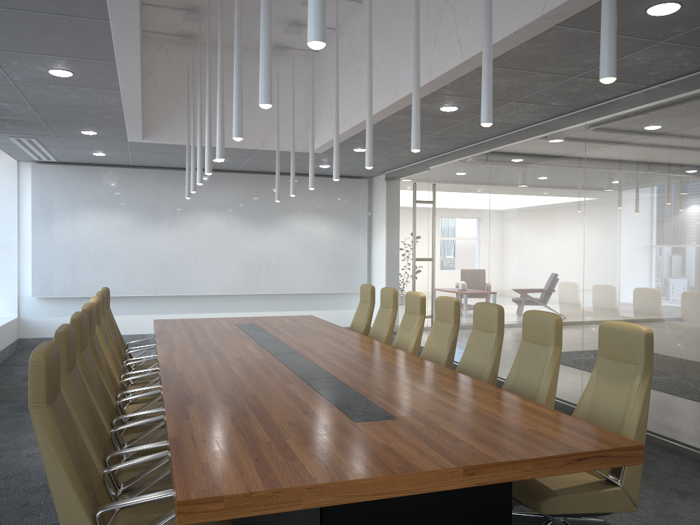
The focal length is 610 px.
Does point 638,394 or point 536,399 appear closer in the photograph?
point 638,394

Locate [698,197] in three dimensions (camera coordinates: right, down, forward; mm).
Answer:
(3147, -590, 5477)

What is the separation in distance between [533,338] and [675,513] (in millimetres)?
1563

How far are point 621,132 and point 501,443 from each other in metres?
4.50

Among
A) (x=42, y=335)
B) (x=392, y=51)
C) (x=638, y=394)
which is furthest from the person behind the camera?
(x=42, y=335)

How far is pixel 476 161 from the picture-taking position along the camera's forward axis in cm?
914

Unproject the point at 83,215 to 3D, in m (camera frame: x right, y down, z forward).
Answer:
(-5.04, -0.88, 11.45)

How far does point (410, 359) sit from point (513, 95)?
2958mm

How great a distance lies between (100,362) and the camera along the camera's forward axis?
5.08 metres

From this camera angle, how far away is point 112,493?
131 inches

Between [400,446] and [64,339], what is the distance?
2034mm

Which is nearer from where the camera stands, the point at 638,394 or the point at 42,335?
the point at 638,394

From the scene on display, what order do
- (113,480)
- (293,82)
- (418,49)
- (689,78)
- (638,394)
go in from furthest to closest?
(293,82)
(689,78)
(418,49)
(638,394)
(113,480)

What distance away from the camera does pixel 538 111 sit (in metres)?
7.02

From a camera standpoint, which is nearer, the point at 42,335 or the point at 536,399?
the point at 536,399

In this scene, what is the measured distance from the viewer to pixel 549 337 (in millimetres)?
4685

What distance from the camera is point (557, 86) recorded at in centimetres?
594

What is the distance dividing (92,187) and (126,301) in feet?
7.49

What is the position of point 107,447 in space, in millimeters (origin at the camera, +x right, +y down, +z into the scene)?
(-1586, 1210, 3968)

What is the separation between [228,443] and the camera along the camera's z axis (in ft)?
10.0

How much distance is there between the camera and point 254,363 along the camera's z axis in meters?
5.26

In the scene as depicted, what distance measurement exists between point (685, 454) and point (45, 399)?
542 cm

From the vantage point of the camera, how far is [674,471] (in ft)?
17.1
